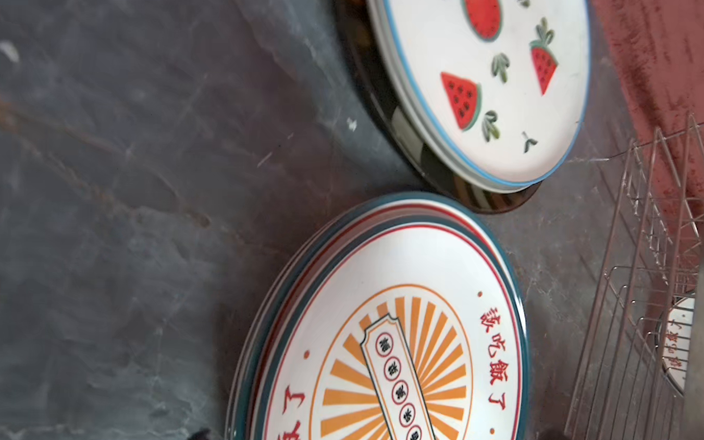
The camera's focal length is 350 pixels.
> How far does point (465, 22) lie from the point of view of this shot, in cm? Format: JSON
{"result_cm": 22.1}
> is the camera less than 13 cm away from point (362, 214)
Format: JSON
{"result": false}
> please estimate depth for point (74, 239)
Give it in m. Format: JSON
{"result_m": 0.129}
